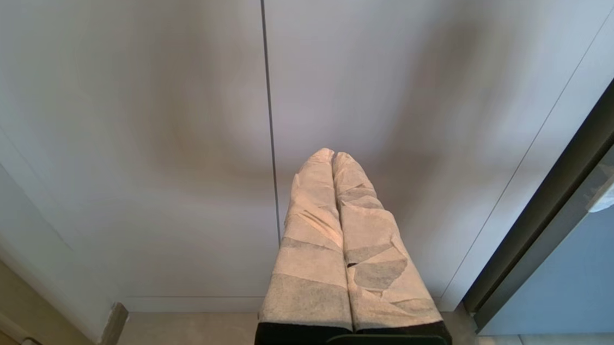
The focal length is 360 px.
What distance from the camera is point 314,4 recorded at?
0.451 m

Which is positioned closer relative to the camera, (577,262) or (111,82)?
(111,82)

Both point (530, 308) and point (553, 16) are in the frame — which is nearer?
point (553, 16)

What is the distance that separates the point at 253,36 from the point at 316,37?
0.084 m

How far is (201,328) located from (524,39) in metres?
0.993

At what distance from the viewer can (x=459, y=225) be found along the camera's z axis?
2.577 feet

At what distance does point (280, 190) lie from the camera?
2.231 ft

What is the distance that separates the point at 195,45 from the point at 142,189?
31.0cm

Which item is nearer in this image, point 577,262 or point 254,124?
point 254,124

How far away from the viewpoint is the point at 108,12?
0.440 meters

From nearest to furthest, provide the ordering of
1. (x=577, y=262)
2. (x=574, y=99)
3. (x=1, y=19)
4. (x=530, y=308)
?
(x=1, y=19) → (x=574, y=99) → (x=577, y=262) → (x=530, y=308)

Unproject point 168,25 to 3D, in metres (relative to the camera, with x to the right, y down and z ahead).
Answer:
(-0.180, -0.188, 0.458)

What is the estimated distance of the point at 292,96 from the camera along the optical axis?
542 mm

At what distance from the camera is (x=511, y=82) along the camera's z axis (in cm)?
54.5

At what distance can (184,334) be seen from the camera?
0.977 metres

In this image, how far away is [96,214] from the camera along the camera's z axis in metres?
0.692

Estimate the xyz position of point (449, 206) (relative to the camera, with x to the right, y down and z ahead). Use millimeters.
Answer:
(288, 70, 739)

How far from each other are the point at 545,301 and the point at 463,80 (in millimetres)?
676

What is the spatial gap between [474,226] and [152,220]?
0.684m

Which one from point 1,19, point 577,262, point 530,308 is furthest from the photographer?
point 530,308

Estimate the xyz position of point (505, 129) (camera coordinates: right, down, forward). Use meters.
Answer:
(0.329, -0.071, 0.608)

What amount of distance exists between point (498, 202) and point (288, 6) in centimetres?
56.8

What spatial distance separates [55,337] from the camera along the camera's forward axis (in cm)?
70.2
